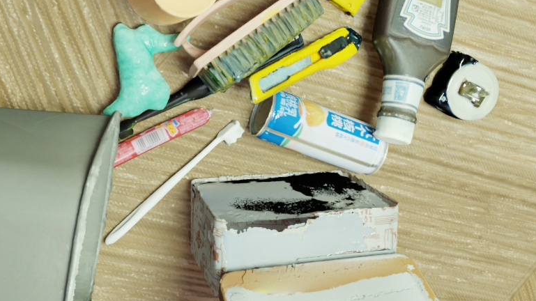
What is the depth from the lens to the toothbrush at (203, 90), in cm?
63.4
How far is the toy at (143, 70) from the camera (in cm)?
61.1
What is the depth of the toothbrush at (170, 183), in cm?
64.5
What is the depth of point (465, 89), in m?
0.67
